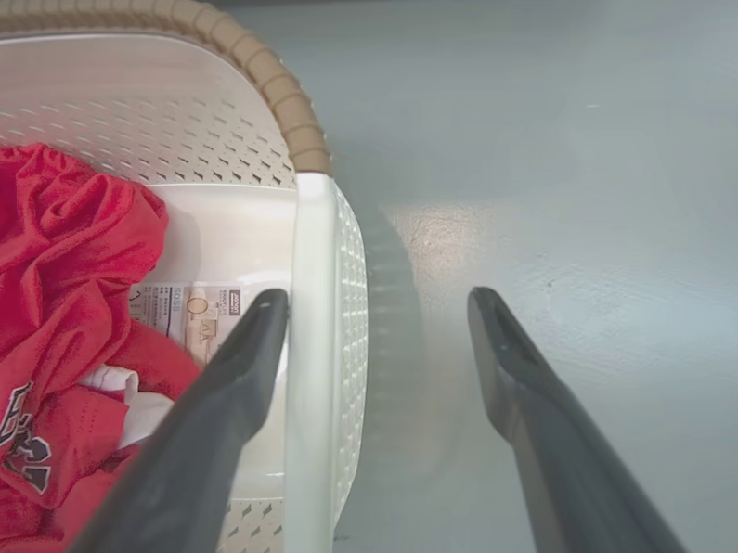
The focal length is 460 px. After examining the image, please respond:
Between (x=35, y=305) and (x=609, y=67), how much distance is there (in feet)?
1.02

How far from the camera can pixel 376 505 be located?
9.85 inches

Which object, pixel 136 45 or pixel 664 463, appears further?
pixel 664 463

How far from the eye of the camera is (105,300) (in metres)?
0.22

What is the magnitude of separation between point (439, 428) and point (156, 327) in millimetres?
161

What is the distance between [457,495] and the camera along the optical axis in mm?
241

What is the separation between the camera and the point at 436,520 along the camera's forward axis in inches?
9.52

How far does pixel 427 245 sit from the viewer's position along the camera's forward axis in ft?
0.87

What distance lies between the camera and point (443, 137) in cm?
27.3

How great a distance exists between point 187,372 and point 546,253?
199mm

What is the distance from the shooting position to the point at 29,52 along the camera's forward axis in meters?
0.18

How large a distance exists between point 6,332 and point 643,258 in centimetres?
30.4

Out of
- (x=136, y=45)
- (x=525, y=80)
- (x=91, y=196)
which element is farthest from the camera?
(x=525, y=80)

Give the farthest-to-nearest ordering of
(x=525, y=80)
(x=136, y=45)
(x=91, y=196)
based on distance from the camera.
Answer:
(x=525, y=80), (x=91, y=196), (x=136, y=45)

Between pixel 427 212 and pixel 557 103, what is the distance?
9.6 centimetres

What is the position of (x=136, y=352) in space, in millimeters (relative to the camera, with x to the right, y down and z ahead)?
(-110, 36, 222)

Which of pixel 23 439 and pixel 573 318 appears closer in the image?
pixel 23 439

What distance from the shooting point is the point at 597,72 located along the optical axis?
257 mm

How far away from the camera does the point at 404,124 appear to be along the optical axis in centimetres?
28.0

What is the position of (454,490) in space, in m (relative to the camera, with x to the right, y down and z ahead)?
(0.046, 0.115, 0.242)

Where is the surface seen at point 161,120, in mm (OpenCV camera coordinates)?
(-96, -72, 219)

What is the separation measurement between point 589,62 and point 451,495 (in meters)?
0.25
